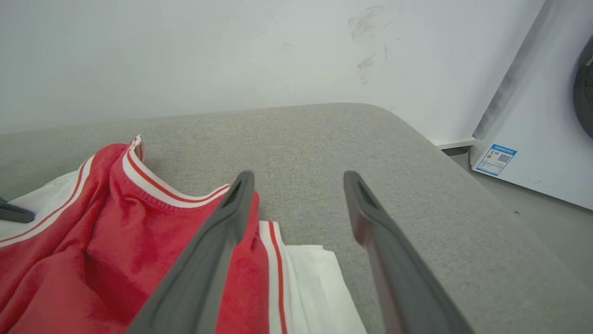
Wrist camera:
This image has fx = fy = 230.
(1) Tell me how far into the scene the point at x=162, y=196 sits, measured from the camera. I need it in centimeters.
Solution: Maybe 19.9 cm.
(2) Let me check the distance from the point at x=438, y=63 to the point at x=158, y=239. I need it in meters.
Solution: Looks like 0.760 m.
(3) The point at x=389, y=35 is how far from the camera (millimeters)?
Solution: About 543 mm.
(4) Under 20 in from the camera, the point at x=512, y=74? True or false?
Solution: false
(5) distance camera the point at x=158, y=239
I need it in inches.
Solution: 7.1 in from the camera.
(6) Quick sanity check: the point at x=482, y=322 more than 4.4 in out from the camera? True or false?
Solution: true
